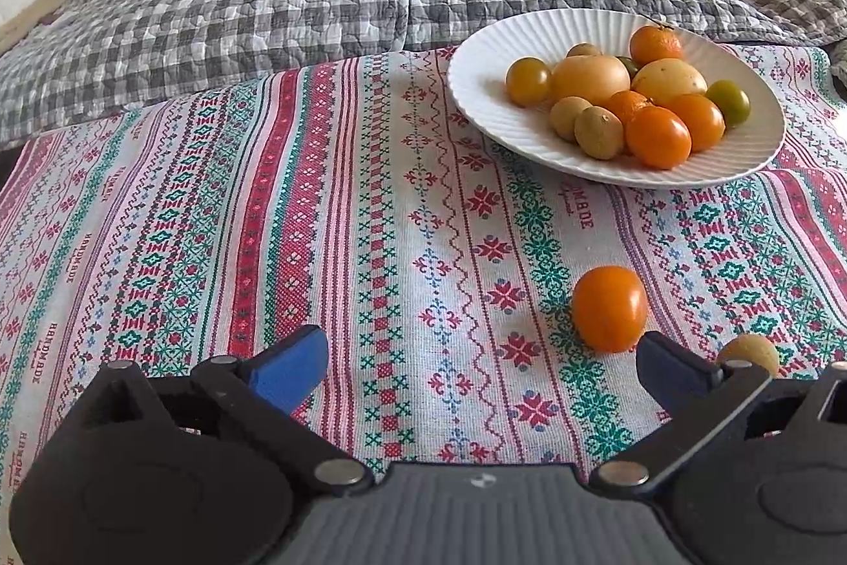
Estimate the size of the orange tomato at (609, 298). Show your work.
Physical span ≈ 3.6 cm
Opposite edges: (609, 266), (609, 352)
Span in pixels = 352 - 266 = 86 px
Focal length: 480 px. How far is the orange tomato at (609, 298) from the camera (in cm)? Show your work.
Distance from the camera = focal length * physical span / span in pixels = 480 * 3.6 / 86 = 20.1 cm
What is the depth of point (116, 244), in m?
0.233
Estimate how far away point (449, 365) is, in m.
0.186
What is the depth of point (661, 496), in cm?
5.5
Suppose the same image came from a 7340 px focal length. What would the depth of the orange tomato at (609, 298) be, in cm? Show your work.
Distance from the camera = focal length * physical span / span in pixels = 7340 * 3.6 / 86 = 307.3 cm
